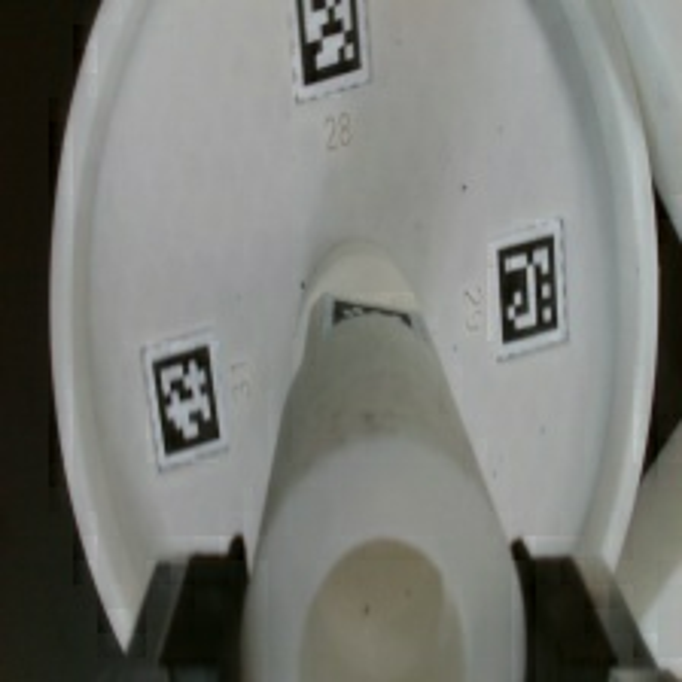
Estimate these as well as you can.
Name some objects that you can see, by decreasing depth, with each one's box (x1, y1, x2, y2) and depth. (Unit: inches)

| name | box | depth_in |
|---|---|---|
| white cylindrical object | [618, 426, 682, 676] | 6.5 |
| round white tray | [52, 0, 658, 645] | 6.5 |

